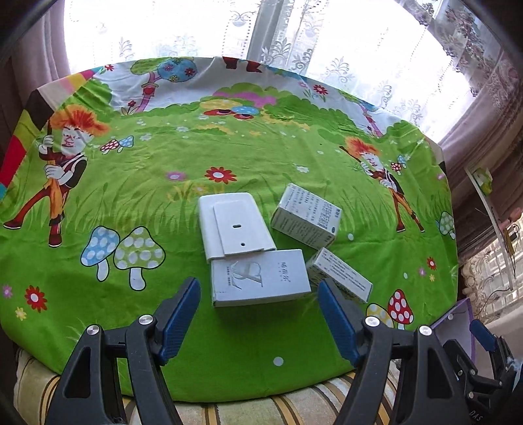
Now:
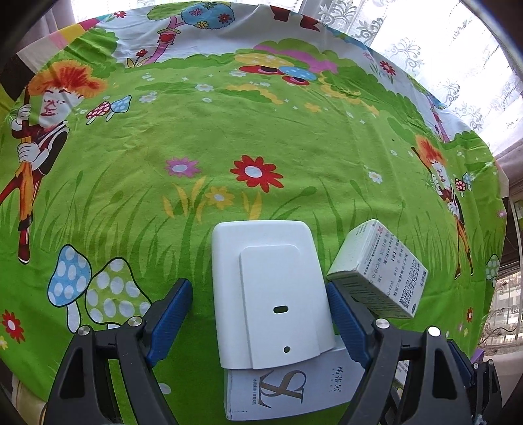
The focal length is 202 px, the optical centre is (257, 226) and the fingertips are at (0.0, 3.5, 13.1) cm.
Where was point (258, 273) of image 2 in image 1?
[223, 213]
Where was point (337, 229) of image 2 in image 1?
[274, 200]
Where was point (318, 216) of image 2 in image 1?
[260, 193]
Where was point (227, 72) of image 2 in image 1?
[196, 117]
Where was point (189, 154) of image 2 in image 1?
[179, 169]
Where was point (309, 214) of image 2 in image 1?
[254, 193]
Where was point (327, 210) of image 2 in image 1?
[266, 190]
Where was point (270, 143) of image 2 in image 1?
[227, 158]
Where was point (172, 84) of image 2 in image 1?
[160, 128]
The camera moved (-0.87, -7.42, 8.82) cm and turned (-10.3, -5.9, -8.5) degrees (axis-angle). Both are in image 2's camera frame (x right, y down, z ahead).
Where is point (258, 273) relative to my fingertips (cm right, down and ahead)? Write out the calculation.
In image 1: (223, 213)
Lens distortion: small
With the camera's turn undone = (223, 213) rotated by (10.3, 5.9, 8.5) degrees = (248, 173)
Parallax in y = 173 - 273 = -100 px
Pixels from centre = 173 - 226 = -53 px
Depth = (focal length * move down - pixels from centre * move ahead) / parallax = (202 * (-7.42) - (-53) * 8.82) / (-100) = (-1498.84 - (-467.46)) / (-100) = -1031.38 / (-100) = 10.3 cm
Right of the camera = (x - centre x) * depth / focal length = (258 - 257) * 10.3 / 202 = 0.1 cm
Down from the camera = (y - centre y) * depth / focal length = (273 - 226) * 10.3 / 202 = 2.4 cm
From the fingertips = (right, down, depth) - fingertips = (0.1, 2.4, 10.3) - (0.0, 3.5, 13.1) = (0.1, -1.1, -2.8) cm
Would closing now pinch that exact spot? maybe
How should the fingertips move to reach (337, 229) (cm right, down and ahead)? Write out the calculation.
In image 1: (274, 200)
Lens distortion: small
With the camera's turn undone = (274, 200) rotated by (10.3, 5.9, 8.5) degrees = (303, 166)
Parallax in y = 166 - 229 = -63 px
Pixels from centre = 166 - 226 = -60 px
Depth = (focal length * move down - pixels from centre * move ahead) / parallax = (202 * (-7.42) - (-60) * 8.82) / (-63) = (-1498.84 - (-529.2)) / (-63) = -969.64 / (-63) = 15.4 cm
Right of the camera ≈ 6.4 cm
Down from the camera ≈ 0.3 cm
From the fingertips = (right, down, depth) - fingertips = (6.4, 0.3, 15.4) - (0.0, 3.5, 13.1) = (6.4, -3.2, 2.3) cm
Would closing now pinch that exact spot? no
